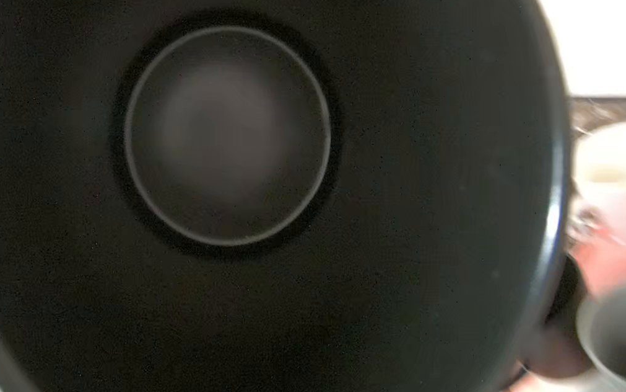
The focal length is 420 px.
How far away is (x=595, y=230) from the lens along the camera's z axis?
1.674 feet

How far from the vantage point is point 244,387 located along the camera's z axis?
0.085m

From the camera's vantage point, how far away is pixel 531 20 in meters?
0.066

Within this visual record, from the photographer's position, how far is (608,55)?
63.5cm

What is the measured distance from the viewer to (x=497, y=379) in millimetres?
65

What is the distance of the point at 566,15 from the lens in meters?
0.634

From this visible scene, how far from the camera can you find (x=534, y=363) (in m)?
0.390
